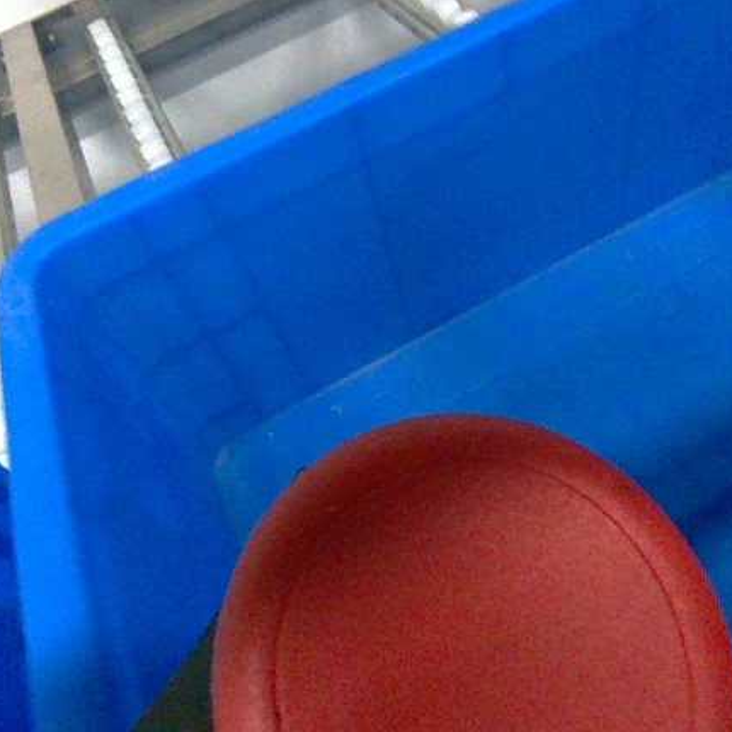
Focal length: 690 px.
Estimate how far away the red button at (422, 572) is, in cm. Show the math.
Actual size ≈ 4.4 cm
Edge pixels: (234, 572), (705, 572)
Size in the image = 705 - 234 = 471 px
Distance from the camera = focal length · actual size / size in the image = 690 · 4.4 / 471 = 6.4 cm
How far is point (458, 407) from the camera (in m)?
0.350
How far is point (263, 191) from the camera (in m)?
0.267
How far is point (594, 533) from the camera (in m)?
0.061
